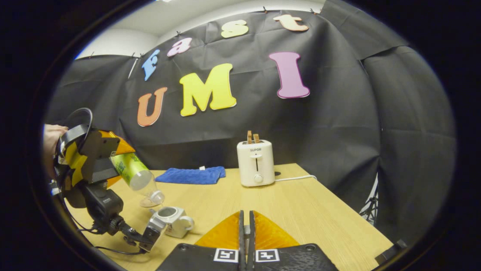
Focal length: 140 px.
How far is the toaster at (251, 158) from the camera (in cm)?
50.2
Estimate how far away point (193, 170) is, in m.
0.694
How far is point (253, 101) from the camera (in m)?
0.656
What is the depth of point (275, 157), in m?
0.731
